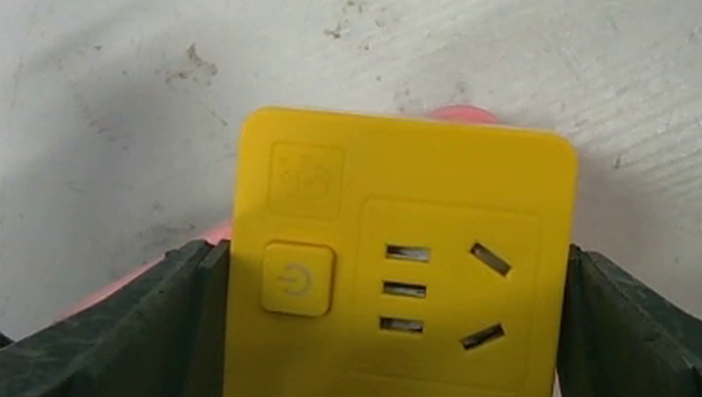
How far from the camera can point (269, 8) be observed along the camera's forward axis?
0.264 metres

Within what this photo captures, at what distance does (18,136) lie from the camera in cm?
31.3

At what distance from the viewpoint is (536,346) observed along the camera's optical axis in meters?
0.130

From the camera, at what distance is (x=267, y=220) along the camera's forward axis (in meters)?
0.136

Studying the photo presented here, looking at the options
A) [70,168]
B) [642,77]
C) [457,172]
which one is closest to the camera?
[457,172]

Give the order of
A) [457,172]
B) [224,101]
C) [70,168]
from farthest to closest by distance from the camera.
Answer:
1. [70,168]
2. [224,101]
3. [457,172]

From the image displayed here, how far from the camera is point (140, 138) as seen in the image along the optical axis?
0.287m

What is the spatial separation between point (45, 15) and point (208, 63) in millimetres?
81

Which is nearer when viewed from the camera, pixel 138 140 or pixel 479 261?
pixel 479 261

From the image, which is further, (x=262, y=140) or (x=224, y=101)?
(x=224, y=101)

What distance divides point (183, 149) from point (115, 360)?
7.58 inches

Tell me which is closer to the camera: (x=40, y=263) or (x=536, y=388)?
(x=536, y=388)

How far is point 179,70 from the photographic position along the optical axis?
28.0 centimetres

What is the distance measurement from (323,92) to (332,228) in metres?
0.128

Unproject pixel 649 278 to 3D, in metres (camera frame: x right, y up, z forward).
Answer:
(0.082, -0.022, 0.209)

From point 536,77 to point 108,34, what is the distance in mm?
163

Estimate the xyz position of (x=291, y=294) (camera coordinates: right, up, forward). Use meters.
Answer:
(-0.010, -0.016, 0.135)

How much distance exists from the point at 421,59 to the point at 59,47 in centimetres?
15.0

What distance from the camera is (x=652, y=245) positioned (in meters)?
0.209

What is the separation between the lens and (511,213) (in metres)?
0.127

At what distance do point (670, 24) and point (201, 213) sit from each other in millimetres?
164

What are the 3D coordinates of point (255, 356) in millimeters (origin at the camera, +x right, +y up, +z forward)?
(-16, -28, 139)

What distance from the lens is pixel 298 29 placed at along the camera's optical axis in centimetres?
25.9
